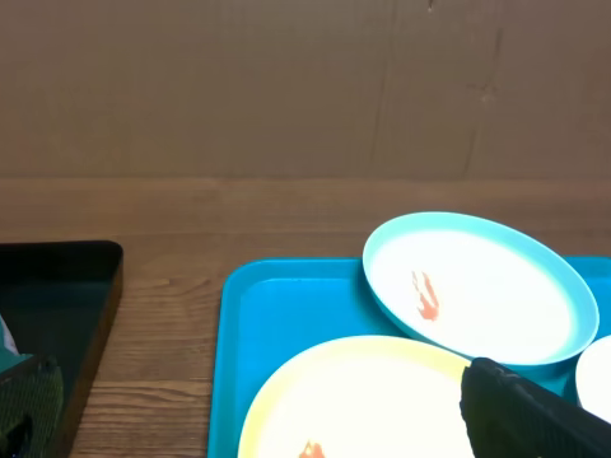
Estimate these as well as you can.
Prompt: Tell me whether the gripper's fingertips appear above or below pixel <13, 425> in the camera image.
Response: Above

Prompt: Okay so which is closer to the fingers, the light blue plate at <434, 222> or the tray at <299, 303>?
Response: The tray

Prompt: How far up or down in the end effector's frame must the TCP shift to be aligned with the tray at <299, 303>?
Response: Down: 0.147 m

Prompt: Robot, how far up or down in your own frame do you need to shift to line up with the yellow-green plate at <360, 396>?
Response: Down: 0.154 m

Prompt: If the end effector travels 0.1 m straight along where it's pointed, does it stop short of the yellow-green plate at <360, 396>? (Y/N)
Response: Y

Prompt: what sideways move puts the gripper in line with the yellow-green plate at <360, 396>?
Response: Right: 0.067 m

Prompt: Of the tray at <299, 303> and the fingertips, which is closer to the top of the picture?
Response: The tray at <299, 303>

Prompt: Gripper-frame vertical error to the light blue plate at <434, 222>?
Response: Down: 0.106 m

